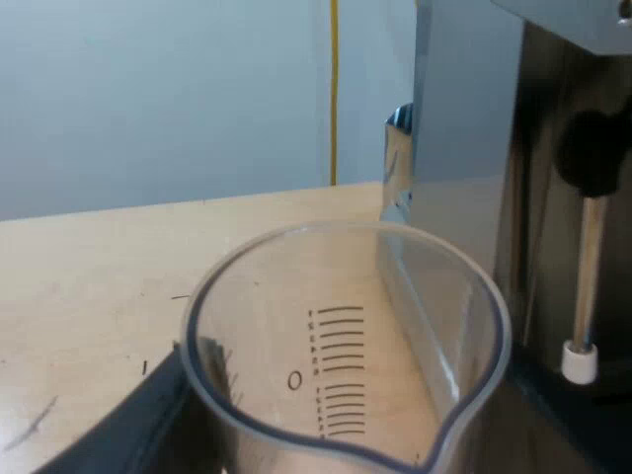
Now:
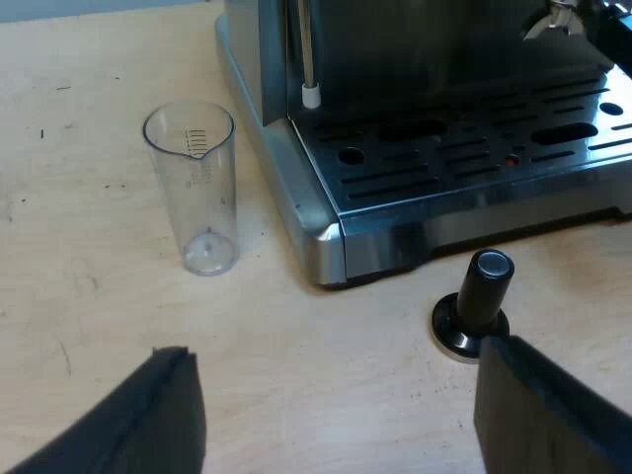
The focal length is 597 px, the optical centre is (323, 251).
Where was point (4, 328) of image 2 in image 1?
out of view
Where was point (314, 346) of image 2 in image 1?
out of view
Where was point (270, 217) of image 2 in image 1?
out of view
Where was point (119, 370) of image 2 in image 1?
out of view
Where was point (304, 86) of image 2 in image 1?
[569, 348]
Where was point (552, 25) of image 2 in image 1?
out of view
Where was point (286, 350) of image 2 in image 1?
out of view
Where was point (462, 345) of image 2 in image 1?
out of view
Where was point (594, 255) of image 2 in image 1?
out of view
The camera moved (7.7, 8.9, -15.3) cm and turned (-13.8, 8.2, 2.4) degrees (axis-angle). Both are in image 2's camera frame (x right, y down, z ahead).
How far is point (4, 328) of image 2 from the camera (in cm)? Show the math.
Match in image 1: out of view, so can't triangulate
Depth ≈ 37.9 cm
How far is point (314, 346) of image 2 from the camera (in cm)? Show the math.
Match in image 1: out of view, so can't triangulate
Depth ≈ 38.1 cm
